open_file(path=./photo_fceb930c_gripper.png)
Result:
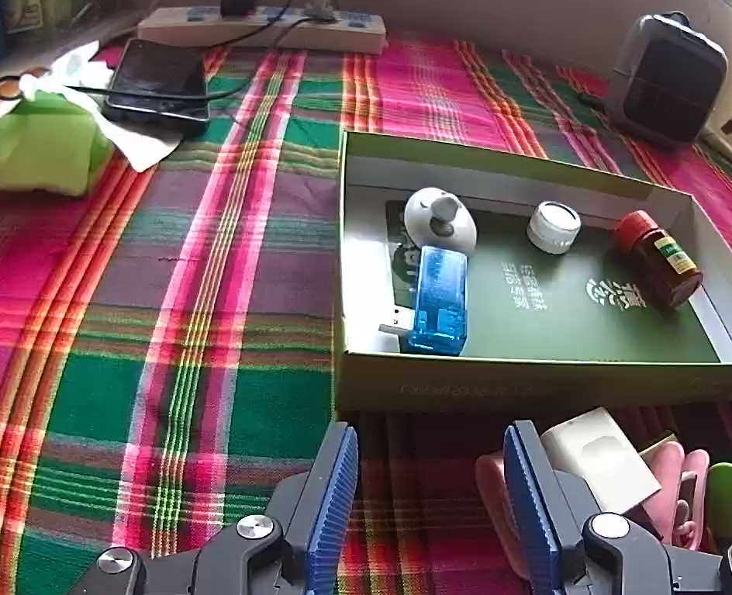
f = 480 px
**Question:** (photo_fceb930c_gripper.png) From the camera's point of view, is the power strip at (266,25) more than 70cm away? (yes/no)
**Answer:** no

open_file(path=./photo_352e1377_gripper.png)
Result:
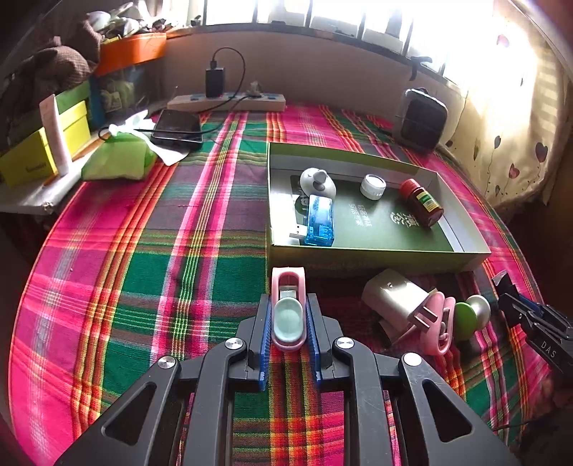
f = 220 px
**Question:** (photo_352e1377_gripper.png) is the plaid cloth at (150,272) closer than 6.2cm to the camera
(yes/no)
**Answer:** no

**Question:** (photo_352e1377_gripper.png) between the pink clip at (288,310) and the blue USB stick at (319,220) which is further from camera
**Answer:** the blue USB stick

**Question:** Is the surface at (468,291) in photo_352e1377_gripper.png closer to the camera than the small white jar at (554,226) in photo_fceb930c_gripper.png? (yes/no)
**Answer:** yes

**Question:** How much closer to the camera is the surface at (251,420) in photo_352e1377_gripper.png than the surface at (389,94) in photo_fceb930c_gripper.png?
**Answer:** 27.3cm

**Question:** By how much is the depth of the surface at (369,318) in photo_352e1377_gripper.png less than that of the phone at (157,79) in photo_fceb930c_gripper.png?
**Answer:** 15.3cm

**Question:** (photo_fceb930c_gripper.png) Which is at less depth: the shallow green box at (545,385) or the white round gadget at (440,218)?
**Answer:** the shallow green box

